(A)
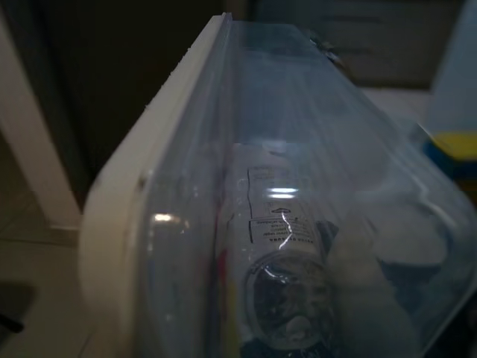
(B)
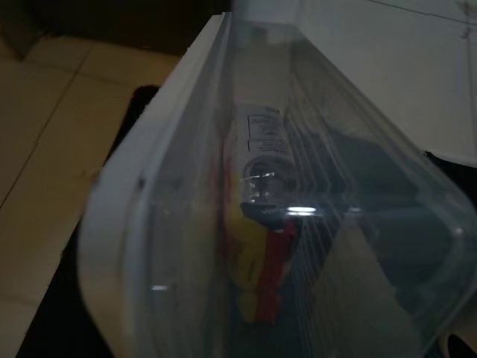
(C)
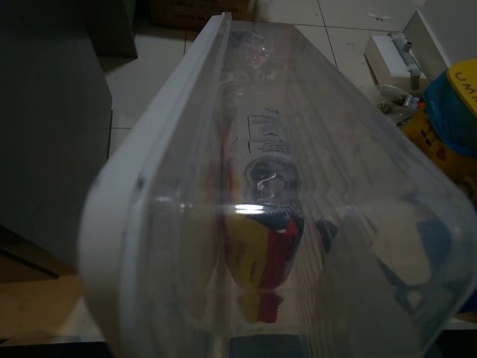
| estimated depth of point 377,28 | 48.6 inches |
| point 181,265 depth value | 5.6 inches |
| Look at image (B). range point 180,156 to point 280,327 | 6.7 inches |
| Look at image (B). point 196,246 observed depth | 3.6 inches |
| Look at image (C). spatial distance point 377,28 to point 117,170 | 55.8 inches |
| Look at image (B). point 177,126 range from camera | 3.5 inches |
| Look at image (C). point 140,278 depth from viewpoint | 4.7 inches |
